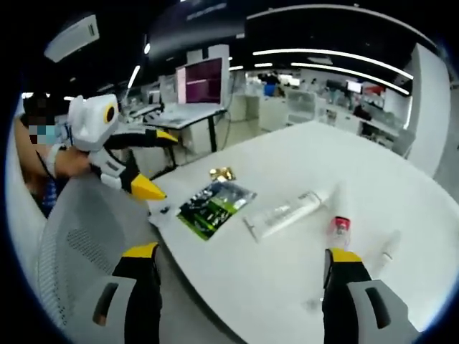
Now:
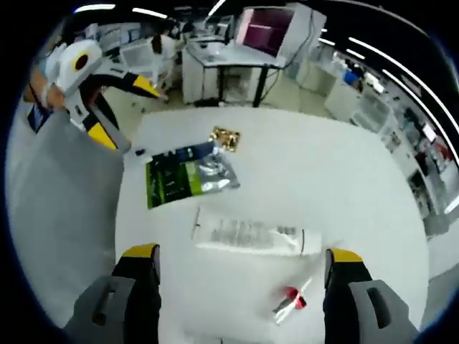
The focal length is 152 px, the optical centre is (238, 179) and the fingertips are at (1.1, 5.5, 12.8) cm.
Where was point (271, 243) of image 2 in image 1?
[302, 205]
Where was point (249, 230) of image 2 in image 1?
[284, 207]
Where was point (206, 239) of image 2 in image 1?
[265, 229]
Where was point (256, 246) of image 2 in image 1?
[295, 212]
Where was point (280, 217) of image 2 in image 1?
[294, 193]
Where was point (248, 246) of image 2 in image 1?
[292, 215]
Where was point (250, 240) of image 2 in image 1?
[290, 211]
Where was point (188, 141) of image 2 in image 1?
[197, 188]
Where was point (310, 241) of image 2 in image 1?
[320, 192]
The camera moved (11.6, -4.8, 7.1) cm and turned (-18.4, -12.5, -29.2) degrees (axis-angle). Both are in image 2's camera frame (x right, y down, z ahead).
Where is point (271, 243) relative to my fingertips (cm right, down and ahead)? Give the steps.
Match in image 1: (302, 205)
Lens distortion: small
Corrected for the turn = (302, 205) rotated by (18.4, 12.5, 29.2) degrees = (330, 197)
Shift in x = 330 − 271 = 59 px
Pixels from centre = 330 − 238 = 92 px
Depth = (focal length × move right − pixels from centre × move ahead) ÷ shift = (152 × 11.6 − 92 × 7.1) ÷ 59 = (1763.2 − 653.2) ÷ 59 = 1110 ÷ 59 = 18.8 cm
Right of the camera ≈ 4.3 cm
Down from the camera ≈ 8.6 cm
Offset = (right, down, depth) − fingertips = (4.3, 8.6, 18.8) − (1.1, 5.5, 12.8) = (3.2, 3.1, 6.0) cm
Would closing now pinch that exact spot? no
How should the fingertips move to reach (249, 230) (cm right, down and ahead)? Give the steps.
Match in image 1: (284, 207)
Lens distortion: small
Corrected for the turn = (284, 207) rotated by (18.4, 12.5, 29.2) degrees = (311, 189)
Shift in x = 311 − 249 = 62 px
Pixels from centre = 311 − 238 = 73 px
Depth = (focal length × move right − pixels from centre × move ahead) ÷ shift = (152 × 11.6 − 73 × 7.1) ÷ 62 = (1763.2 − 518.3) ÷ 62 = 1244.9 ÷ 62 = 20.1 cm
Right of the camera ≈ 1.4 cm
Down from the camera ≈ 7.0 cm
Offset = (right, down, depth) − fingertips = (1.4, 7.0, 20.1) − (1.1, 5.5, 12.8) = (0.3, 1.5, 7.3) cm
Would closing now pinch that exact spot? no
